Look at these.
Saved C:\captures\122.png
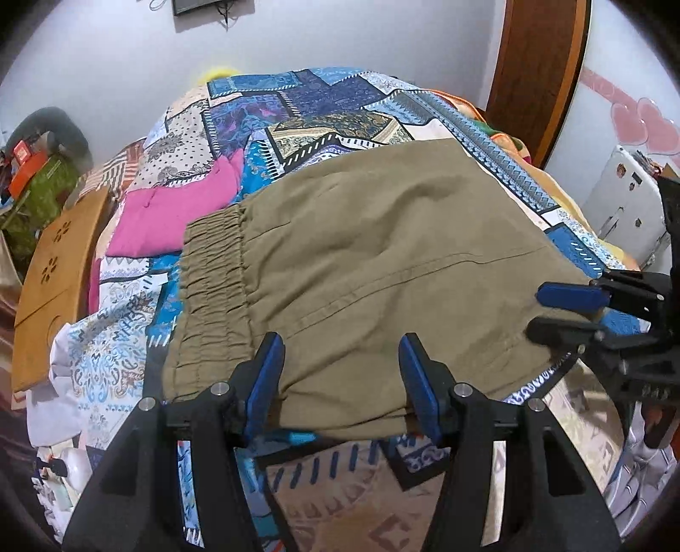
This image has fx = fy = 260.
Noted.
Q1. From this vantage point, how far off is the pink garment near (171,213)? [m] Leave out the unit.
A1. 0.333

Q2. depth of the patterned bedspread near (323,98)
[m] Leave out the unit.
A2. 0.513

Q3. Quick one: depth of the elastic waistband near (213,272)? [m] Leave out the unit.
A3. 0.151

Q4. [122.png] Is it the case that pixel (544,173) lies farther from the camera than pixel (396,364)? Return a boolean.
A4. True

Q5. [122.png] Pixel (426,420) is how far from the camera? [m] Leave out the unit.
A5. 0.072

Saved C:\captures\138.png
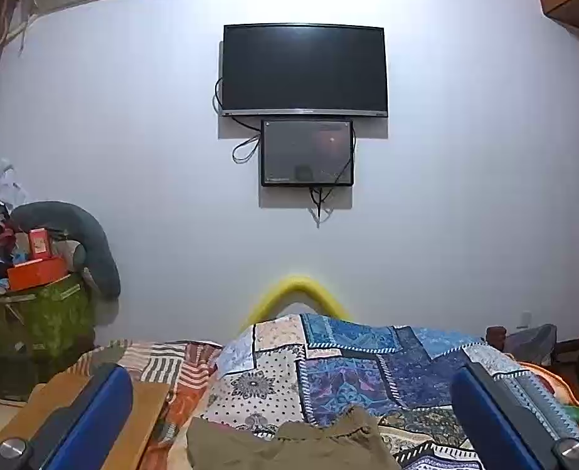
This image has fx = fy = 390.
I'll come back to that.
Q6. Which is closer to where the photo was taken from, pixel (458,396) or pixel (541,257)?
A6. pixel (458,396)

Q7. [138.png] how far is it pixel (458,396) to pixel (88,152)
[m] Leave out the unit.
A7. 1.871

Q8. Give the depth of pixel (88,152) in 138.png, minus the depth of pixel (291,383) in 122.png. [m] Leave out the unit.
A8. 1.509

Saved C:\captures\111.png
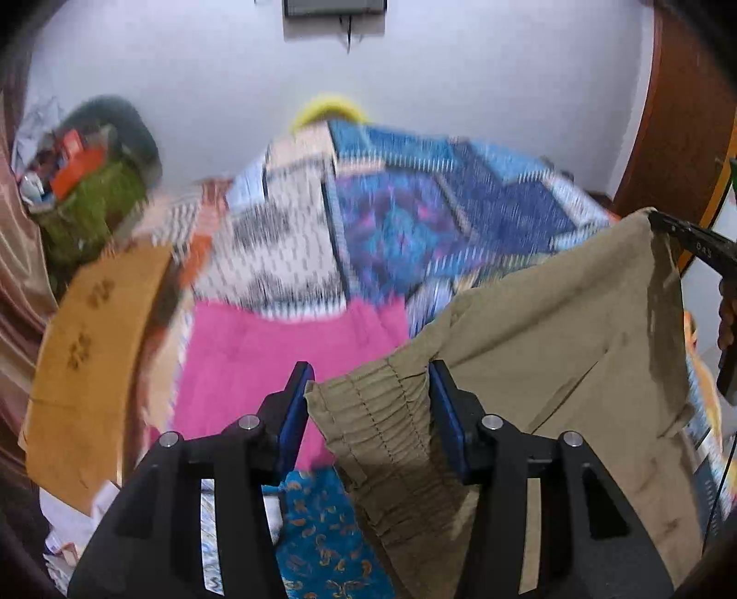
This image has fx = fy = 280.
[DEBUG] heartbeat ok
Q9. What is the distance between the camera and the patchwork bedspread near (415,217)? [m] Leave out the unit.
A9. 0.401

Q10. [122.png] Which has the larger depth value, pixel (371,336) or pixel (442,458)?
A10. pixel (371,336)

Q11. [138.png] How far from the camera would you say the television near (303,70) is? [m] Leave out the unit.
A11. 1.550

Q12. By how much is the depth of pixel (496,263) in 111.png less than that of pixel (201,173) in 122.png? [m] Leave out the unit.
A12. 0.126

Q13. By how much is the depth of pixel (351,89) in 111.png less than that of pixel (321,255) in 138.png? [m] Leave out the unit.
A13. 0.750

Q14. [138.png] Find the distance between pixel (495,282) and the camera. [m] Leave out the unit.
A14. 1.765

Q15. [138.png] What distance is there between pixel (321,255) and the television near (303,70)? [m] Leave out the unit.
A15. 0.816

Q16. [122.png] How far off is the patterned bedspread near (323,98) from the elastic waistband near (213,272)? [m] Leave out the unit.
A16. 0.548

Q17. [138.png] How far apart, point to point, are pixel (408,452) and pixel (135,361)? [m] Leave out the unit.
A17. 0.809

